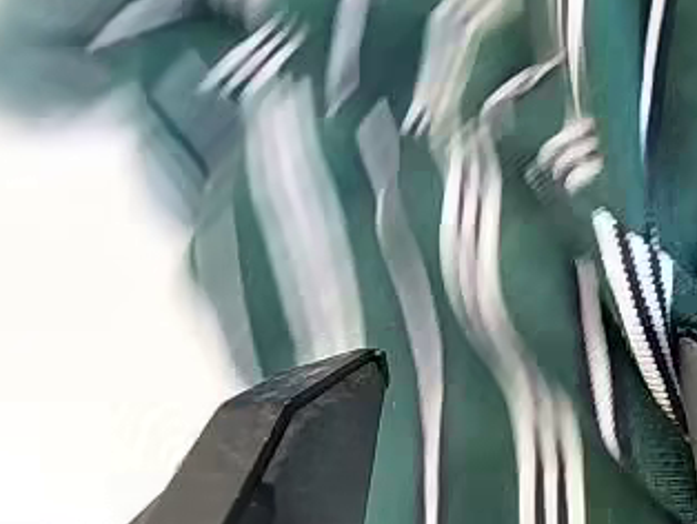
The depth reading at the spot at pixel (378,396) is 9.4 centimeters.
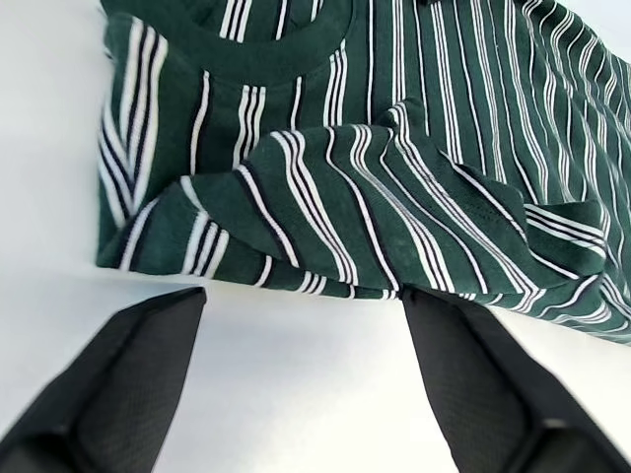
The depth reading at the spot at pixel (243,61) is 13.2 centimeters.
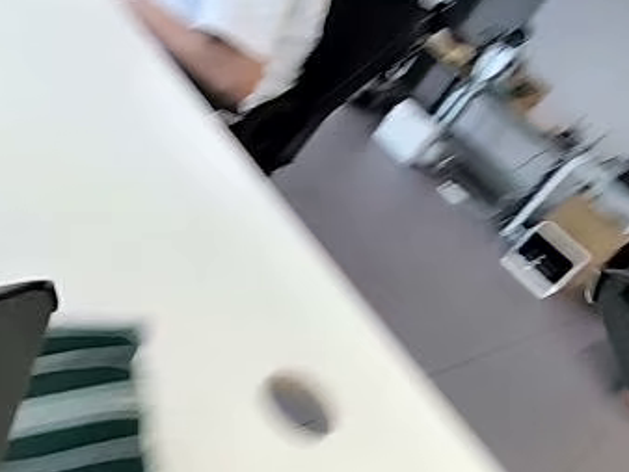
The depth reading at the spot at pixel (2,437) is 8.7 centimeters.
